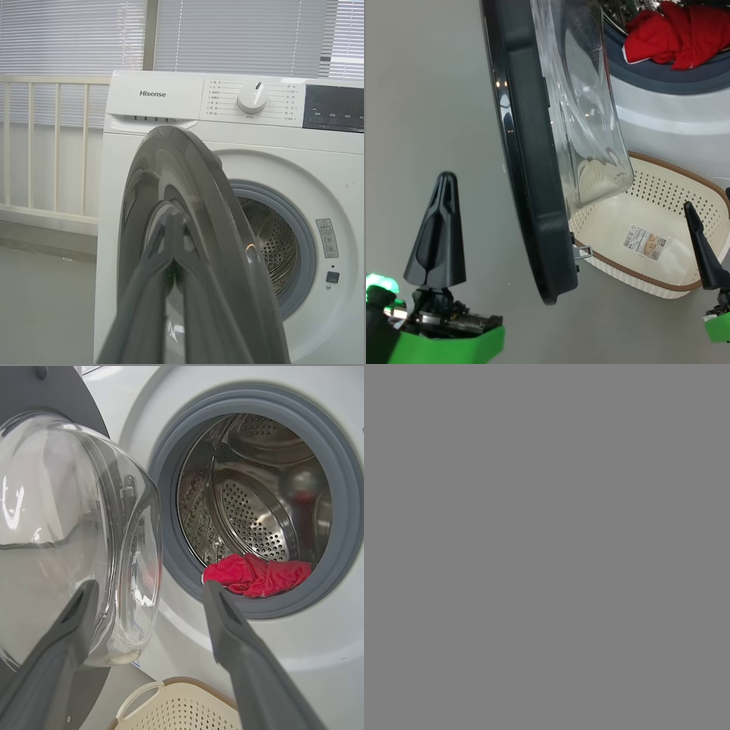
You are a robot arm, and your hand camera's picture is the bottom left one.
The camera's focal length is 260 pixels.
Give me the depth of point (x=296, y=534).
About 68.9 cm.
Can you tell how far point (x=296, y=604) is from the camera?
That's 36.6 cm.
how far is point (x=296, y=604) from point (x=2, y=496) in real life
Roughly 35.6 cm in a straight line.
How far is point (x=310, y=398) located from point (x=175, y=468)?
Looks like 24.2 cm.
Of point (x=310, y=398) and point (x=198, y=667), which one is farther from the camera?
Point (x=198, y=667), by depth.
